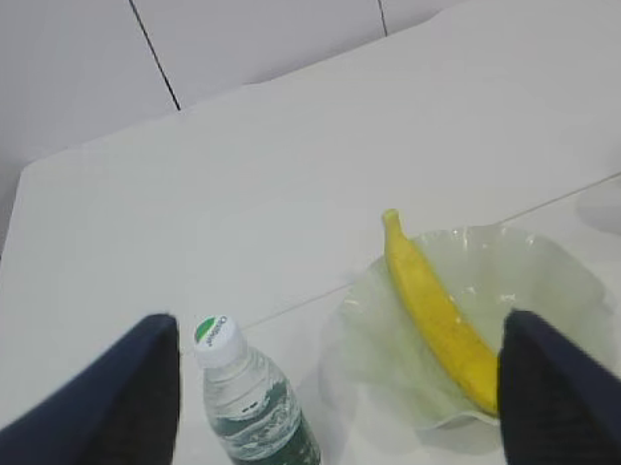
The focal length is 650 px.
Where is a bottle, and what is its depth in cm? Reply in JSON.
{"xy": [254, 428], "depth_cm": 42.7}
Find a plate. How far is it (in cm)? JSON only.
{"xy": [552, 274], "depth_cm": 55.7}
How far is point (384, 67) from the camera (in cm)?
106.2
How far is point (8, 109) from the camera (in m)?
1.060
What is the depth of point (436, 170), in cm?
79.7
